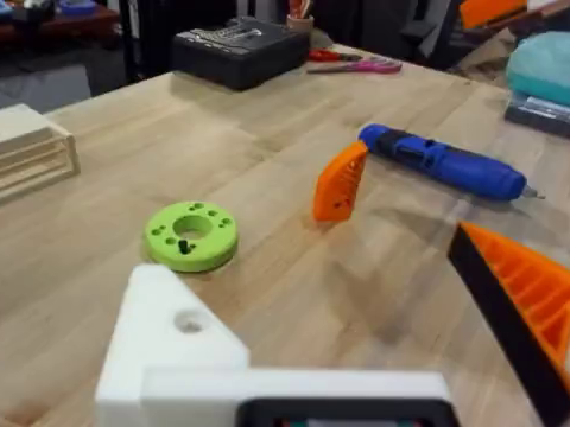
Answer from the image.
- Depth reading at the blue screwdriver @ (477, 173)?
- Approx. 50 cm
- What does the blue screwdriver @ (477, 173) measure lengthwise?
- Approx. 23 cm
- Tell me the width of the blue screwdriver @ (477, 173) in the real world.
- Approx. 4 cm
